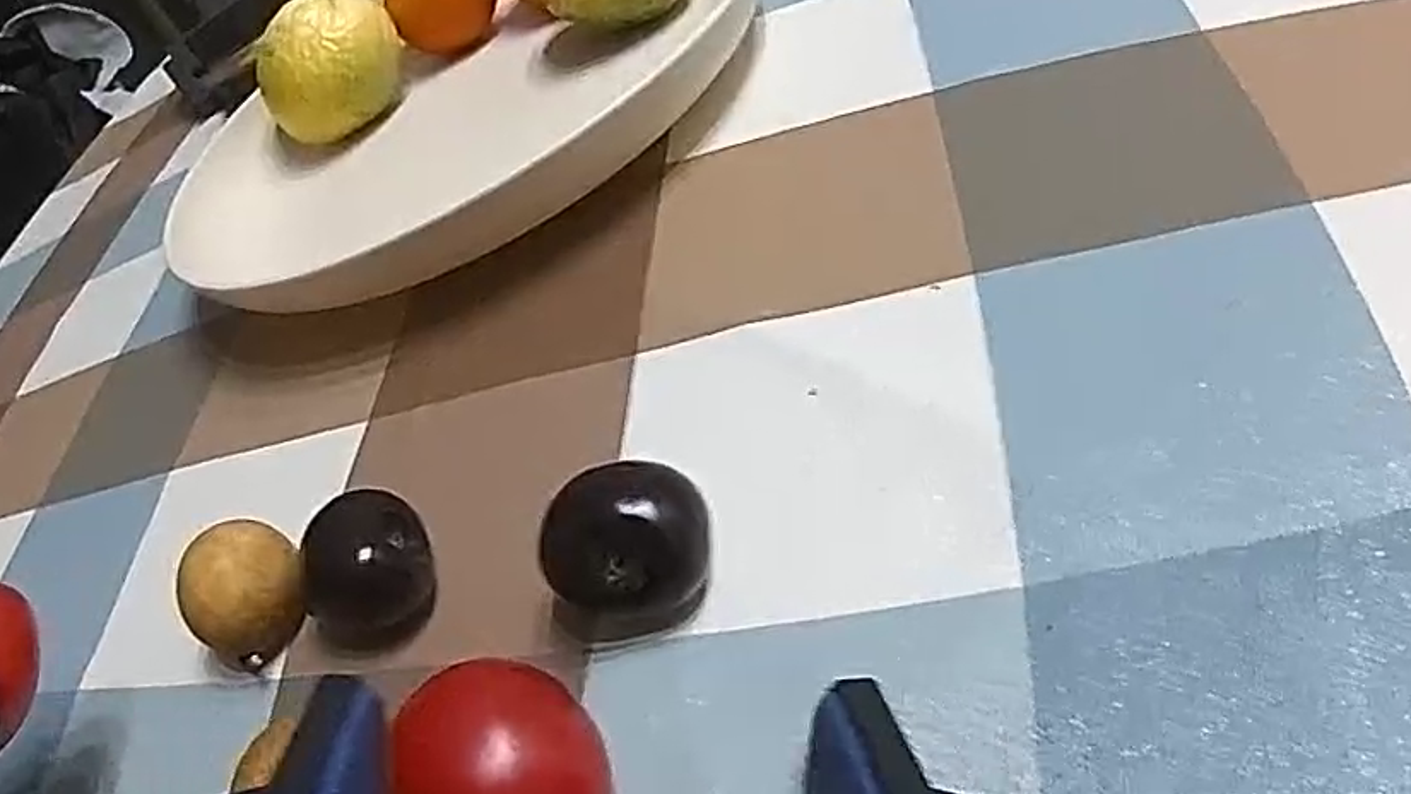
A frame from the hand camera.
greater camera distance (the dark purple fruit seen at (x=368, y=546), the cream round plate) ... The cream round plate.
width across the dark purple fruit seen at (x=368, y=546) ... 23 millimeters.
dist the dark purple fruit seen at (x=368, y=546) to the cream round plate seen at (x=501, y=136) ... 155 millimeters.
